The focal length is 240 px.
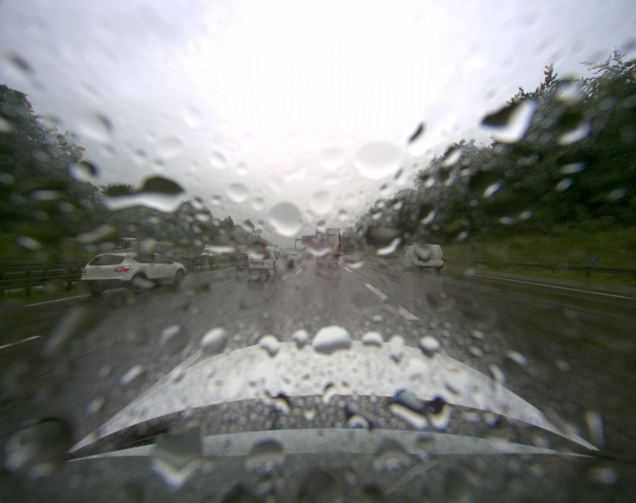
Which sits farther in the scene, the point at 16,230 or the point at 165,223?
the point at 165,223

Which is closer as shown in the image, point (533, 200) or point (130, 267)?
point (130, 267)

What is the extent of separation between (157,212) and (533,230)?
286 feet

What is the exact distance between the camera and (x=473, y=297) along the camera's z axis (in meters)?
7.63

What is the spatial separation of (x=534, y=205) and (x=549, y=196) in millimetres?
5209

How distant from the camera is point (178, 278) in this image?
1178cm

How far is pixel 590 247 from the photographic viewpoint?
48.8ft

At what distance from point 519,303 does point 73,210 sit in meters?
69.0

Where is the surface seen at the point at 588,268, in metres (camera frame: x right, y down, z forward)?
(14.58, 1.00, 13.03)

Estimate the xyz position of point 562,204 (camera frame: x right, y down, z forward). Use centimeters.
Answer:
(2021, -376, 2004)

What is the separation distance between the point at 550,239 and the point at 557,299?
51.4 ft

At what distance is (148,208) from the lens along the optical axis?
68929mm

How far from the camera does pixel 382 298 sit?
7.50 meters

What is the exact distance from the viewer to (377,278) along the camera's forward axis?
507 inches

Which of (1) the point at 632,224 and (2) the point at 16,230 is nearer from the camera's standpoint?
(1) the point at 632,224

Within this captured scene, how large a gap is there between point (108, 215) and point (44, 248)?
84.6ft

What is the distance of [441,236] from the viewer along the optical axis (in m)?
48.6

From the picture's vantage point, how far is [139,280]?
9242mm

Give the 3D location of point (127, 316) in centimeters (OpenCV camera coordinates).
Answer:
(-706, 238, 861)

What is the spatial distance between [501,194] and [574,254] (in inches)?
525

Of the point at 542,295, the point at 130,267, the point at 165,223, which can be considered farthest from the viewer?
the point at 165,223

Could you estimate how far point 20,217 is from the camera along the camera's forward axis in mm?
37688

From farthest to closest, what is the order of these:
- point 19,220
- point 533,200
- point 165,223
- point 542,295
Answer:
point 165,223, point 19,220, point 533,200, point 542,295
